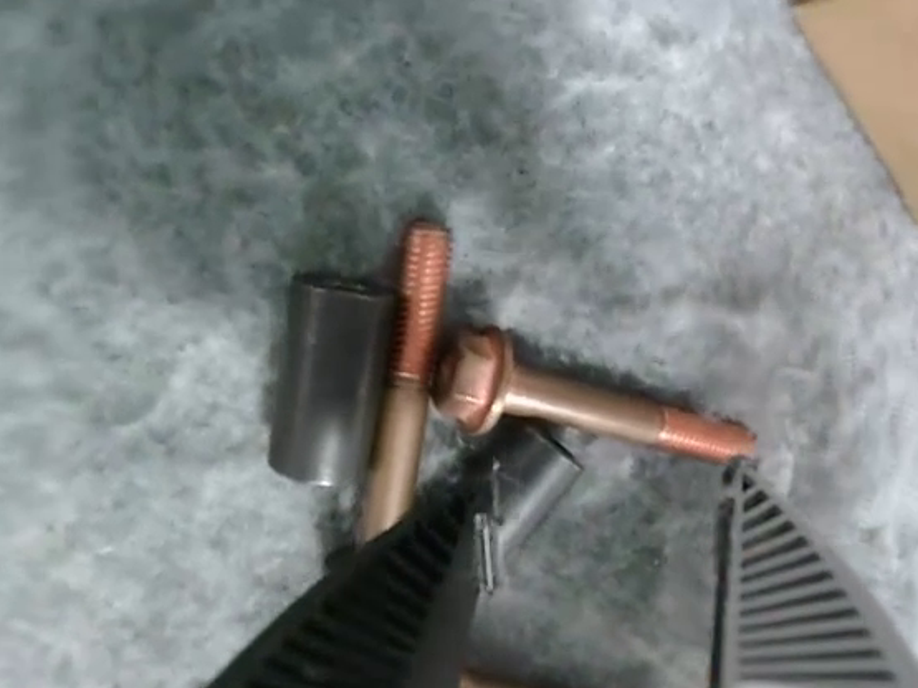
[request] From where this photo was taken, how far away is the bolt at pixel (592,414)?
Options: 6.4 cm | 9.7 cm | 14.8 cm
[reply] 14.8 cm
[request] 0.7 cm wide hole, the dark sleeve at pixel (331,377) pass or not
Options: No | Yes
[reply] No
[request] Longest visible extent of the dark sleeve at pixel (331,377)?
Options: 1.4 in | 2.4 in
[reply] 1.4 in
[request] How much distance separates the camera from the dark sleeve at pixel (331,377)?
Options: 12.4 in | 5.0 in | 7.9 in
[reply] 5.0 in
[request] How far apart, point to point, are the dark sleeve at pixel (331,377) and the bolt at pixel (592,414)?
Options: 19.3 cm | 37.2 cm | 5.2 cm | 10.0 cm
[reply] 5.2 cm
